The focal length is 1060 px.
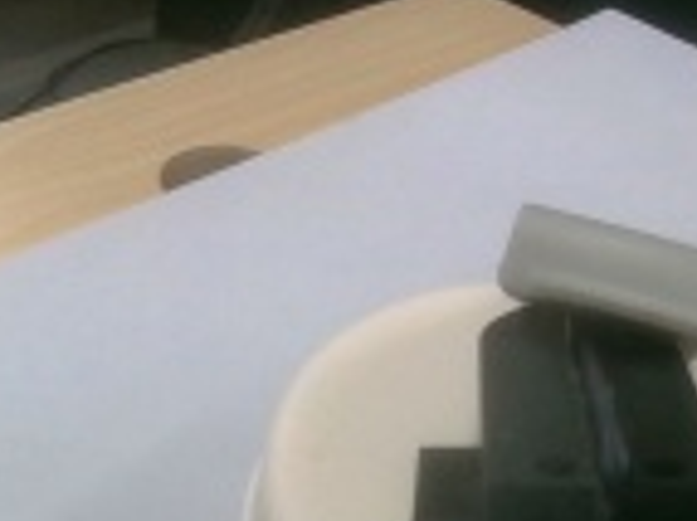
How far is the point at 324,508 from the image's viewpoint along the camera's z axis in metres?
0.125

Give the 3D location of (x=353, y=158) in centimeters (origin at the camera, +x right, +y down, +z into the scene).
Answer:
(0.3, -3.9, 41.4)

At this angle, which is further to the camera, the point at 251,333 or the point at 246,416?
the point at 251,333

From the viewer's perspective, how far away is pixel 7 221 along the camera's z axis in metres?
0.397

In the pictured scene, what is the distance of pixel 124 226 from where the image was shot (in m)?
0.364

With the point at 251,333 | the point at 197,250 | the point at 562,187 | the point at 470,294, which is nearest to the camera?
the point at 470,294

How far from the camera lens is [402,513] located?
12.5 cm

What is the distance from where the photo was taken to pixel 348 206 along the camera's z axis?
1.268ft

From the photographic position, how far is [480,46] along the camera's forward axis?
1.831 ft

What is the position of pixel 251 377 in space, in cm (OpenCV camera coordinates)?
(-2.7, 3.4, 30.9)

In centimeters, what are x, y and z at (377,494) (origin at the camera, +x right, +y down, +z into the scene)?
(0.4, 2.8, 12.7)

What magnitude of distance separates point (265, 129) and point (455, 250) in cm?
13.3

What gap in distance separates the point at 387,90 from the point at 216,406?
0.249m

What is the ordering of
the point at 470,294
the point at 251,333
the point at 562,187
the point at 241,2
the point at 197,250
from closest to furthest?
1. the point at 470,294
2. the point at 251,333
3. the point at 197,250
4. the point at 562,187
5. the point at 241,2

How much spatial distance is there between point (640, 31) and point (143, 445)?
37.5cm

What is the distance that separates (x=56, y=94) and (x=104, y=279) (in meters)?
1.478

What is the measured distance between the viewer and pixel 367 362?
14.6 centimetres

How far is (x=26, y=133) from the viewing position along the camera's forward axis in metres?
0.446

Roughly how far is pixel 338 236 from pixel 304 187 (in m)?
0.032

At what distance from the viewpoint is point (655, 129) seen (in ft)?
1.513

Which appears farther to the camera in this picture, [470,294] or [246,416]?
[246,416]

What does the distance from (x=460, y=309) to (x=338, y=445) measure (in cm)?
3.4
